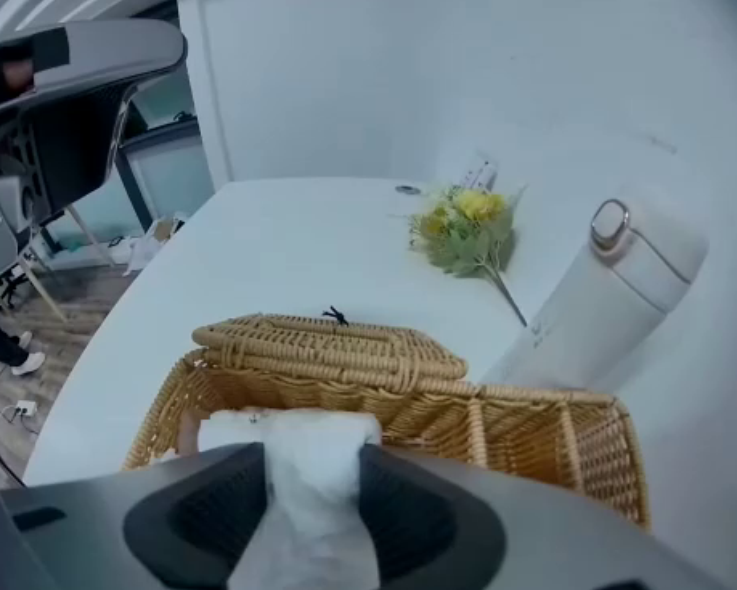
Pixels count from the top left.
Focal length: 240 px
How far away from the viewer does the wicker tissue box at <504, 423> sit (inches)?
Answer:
Its depth is about 5.9 inches.
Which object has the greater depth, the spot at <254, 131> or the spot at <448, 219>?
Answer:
The spot at <254, 131> is the more distant one.
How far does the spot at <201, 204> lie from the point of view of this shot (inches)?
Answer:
Depth: 55.9 inches.
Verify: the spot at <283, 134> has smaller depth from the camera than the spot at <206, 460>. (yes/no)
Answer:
No.
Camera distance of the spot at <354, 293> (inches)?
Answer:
Maybe 11.8 inches.
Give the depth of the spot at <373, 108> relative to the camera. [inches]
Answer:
I'd estimate 41.1 inches.
